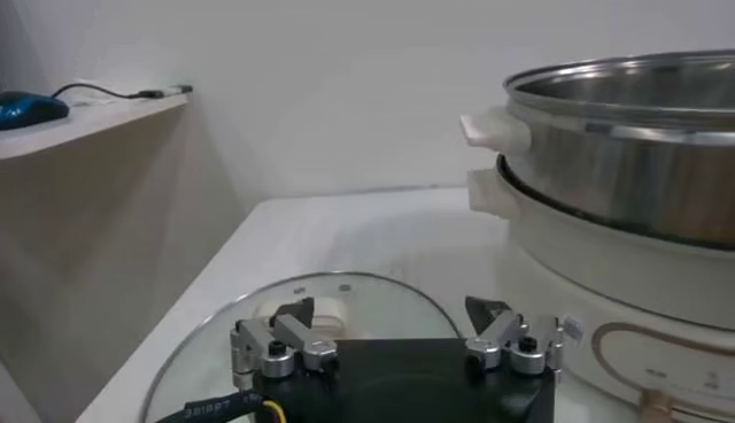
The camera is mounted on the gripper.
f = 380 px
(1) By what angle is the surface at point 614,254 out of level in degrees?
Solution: 81°
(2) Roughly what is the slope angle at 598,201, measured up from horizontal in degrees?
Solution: 89°
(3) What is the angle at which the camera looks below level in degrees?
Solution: 25°
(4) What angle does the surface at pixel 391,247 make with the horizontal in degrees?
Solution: 0°
